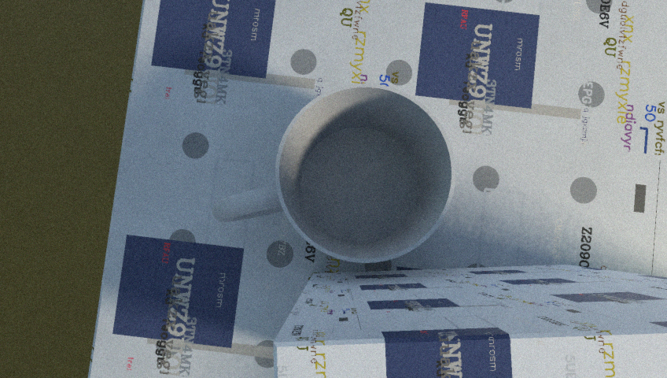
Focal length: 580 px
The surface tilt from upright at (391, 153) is 90°.
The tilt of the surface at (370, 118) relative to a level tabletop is 85°.
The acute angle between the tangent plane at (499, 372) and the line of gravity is 90°.
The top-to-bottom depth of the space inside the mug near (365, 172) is 68 mm.
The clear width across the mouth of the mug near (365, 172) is 75 mm.
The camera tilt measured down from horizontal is 85°.
